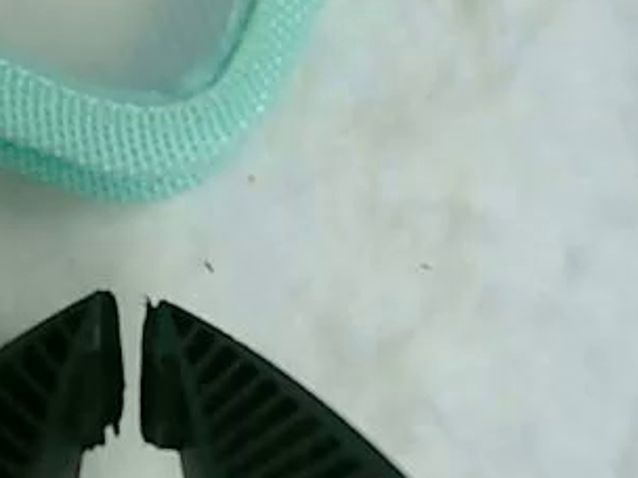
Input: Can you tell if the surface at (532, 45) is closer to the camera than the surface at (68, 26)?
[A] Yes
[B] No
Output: [B] No
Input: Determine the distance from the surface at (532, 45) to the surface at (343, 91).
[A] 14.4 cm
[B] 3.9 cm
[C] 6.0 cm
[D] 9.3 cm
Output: [B] 3.9 cm
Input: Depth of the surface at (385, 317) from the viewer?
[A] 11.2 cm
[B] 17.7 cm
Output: [B] 17.7 cm
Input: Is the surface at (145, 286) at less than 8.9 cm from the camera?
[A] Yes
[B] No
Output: [B] No
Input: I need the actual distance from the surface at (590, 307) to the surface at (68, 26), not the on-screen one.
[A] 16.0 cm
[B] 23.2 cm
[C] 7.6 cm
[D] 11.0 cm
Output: [D] 11.0 cm
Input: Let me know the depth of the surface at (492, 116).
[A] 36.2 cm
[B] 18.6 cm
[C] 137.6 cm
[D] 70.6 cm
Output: [B] 18.6 cm
